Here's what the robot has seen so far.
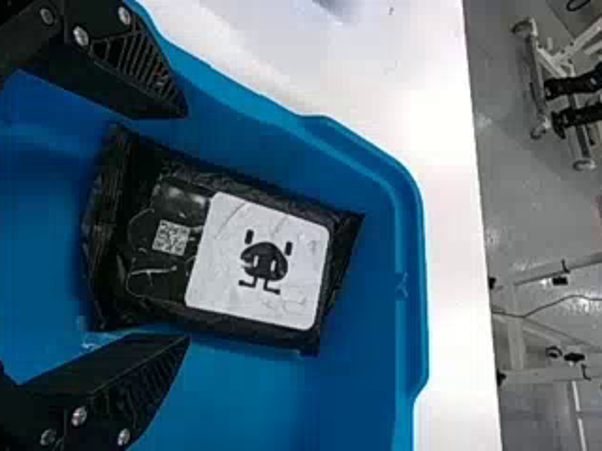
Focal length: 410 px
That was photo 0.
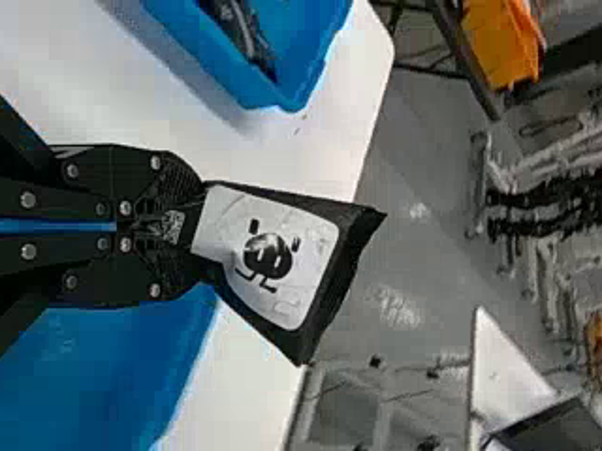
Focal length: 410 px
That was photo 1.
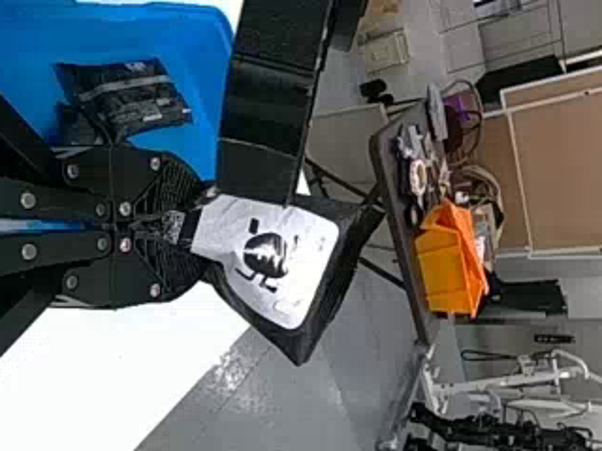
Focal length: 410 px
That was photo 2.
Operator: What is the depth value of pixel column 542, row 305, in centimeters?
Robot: 412.6cm
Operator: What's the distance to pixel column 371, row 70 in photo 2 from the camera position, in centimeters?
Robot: 301.0cm
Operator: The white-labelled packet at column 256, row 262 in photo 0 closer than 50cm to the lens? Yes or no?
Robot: yes
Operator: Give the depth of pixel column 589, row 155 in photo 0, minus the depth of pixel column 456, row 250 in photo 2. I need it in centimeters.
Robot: 165.5cm
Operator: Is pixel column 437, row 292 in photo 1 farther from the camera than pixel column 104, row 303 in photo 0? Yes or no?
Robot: yes
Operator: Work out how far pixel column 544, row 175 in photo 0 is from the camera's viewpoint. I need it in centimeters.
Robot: 250.1cm
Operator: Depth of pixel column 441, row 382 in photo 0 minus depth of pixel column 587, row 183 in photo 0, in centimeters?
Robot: -266.6cm
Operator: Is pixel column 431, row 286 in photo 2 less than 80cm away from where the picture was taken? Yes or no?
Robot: no
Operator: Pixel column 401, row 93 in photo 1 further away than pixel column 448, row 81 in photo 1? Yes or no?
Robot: no
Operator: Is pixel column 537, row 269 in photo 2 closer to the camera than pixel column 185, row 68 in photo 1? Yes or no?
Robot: no
